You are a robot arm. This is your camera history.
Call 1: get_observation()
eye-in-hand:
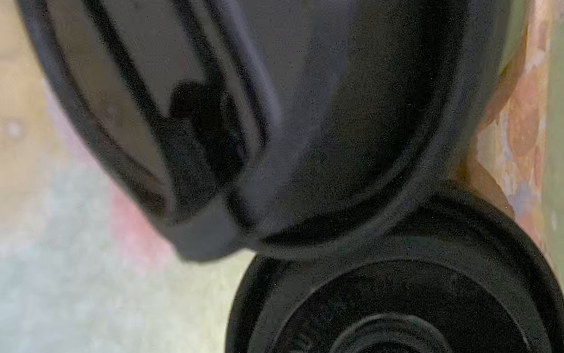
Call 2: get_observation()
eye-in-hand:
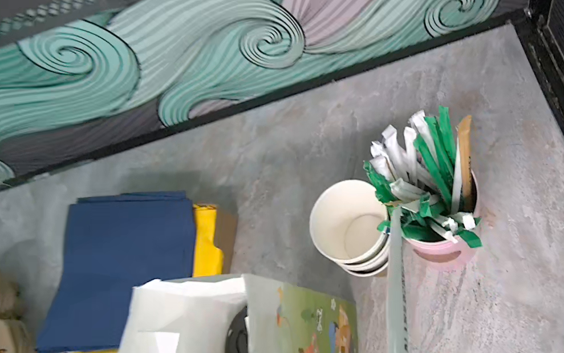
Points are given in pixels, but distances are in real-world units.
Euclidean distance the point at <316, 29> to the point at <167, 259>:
42.5 cm.
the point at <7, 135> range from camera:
89.6 cm.
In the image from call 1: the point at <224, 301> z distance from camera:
25.9 cm.
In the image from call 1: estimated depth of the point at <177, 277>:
26.1 cm.
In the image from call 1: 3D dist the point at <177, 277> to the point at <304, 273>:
19.2 cm.
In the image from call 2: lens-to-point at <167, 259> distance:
67.7 cm.
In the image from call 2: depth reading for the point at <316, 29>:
68.4 cm.
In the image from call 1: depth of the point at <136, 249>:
26.0 cm.
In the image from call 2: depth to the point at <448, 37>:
66.2 cm.
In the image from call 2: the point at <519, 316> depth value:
44.2 cm.
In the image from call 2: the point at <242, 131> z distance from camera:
76.9 cm.
